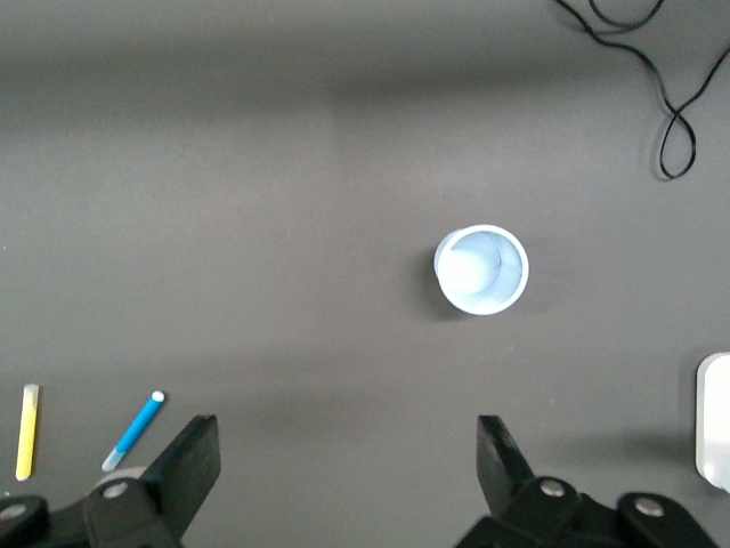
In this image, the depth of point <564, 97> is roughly 20.1 inches.
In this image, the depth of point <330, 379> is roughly 22.2 inches.
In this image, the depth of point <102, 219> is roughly 22.0 inches.
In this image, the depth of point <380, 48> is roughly 20.4 inches.
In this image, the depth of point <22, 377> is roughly 23.3 inches.
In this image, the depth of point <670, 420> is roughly 21.4 inches.
